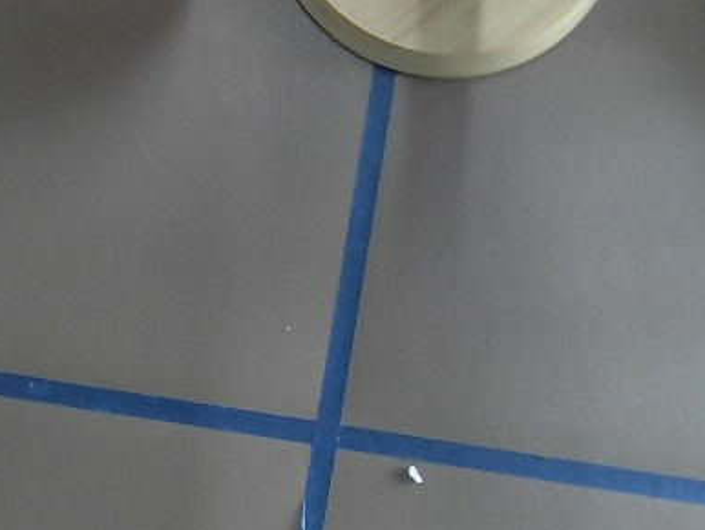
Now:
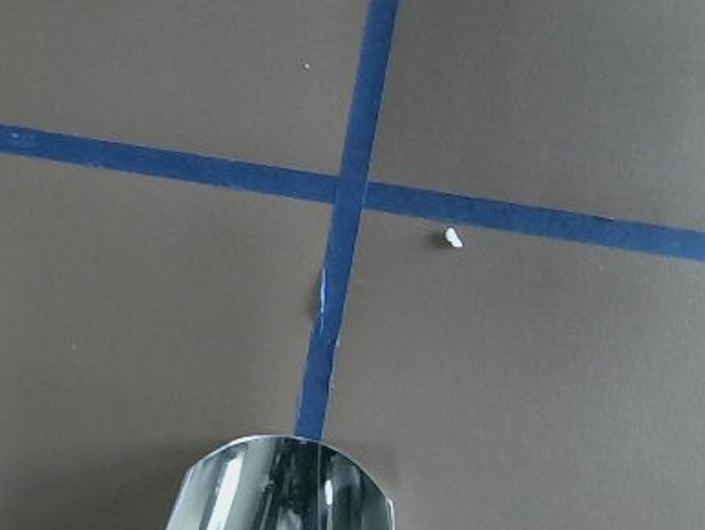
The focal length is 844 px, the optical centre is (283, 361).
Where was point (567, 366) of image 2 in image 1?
out of view
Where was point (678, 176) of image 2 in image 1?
[598, 421]
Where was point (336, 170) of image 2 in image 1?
[314, 416]
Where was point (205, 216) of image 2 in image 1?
[200, 455]
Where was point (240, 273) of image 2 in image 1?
[231, 505]
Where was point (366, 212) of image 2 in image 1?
[340, 452]
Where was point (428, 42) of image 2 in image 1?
[389, 309]
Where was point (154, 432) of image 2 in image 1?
out of view
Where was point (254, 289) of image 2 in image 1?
[244, 519]
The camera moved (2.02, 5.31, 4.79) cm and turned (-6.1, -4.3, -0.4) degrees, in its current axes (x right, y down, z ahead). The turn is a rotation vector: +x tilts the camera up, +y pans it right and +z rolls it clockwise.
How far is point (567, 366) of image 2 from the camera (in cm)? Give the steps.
In image 1: out of view, so can't triangulate
Estimated depth ≈ 29.6 cm
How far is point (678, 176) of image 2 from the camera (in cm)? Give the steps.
In image 1: (598, 421)
Lens distortion: small
Without the rotation = (598, 421) rotated by (6.1, 4.3, 0.4) degrees = (672, 334)
Parallax in y = 334 - 176 = 158 px
Pixels from centre = 334 - 361 = -27 px
Depth = (focal length × move down - pixels from centre × move ahead) / parallax = (844 × 5.31 - (-27) × 4.79) / 158 = (4481.64 - (-129.33)) / 158 = 4610.97 / 158 = 29.2 cm
